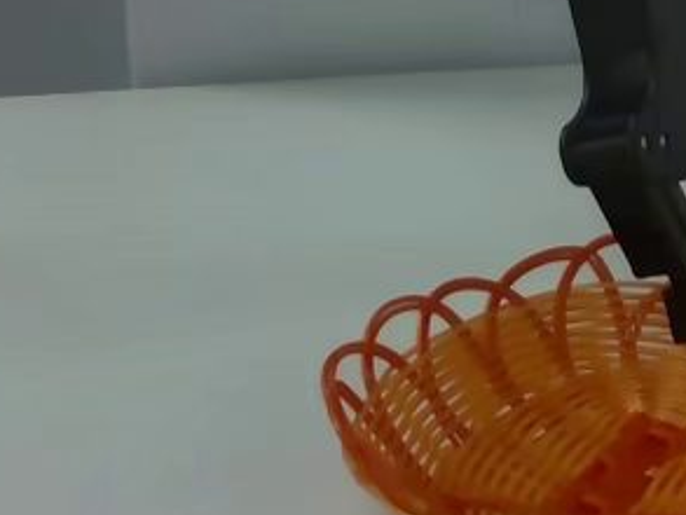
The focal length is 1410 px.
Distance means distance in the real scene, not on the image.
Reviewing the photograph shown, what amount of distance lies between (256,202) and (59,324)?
0.151 m

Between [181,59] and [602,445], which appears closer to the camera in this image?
[602,445]

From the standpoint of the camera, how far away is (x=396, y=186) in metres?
0.656

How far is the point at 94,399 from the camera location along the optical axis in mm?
449

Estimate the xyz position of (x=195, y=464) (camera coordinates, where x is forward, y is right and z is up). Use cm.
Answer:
(41.0, -4.3, -6.0)

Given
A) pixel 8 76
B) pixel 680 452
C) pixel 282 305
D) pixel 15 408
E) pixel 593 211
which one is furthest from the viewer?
pixel 8 76

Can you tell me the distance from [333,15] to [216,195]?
24.6cm

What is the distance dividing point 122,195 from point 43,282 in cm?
10.8

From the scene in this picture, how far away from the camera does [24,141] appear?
2.397 ft

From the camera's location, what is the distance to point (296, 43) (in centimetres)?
85.6

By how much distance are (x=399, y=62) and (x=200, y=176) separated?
241 millimetres

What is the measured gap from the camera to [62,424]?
0.434 metres

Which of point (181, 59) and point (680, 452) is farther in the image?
point (181, 59)

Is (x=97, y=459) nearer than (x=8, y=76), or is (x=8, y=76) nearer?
(x=97, y=459)

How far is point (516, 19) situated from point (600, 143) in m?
0.528

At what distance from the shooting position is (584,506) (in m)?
0.365

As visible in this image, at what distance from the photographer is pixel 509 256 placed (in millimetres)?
569

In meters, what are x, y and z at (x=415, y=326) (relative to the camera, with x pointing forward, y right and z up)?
(0.501, 0.026, -0.025)

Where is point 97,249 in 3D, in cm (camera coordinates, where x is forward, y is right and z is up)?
(57.9, -10.0, 0.3)

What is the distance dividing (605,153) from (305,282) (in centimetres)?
19.8

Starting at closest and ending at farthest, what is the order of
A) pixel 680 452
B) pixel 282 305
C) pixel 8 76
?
1. pixel 680 452
2. pixel 282 305
3. pixel 8 76

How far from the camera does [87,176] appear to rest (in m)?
0.673

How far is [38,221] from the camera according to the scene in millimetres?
610
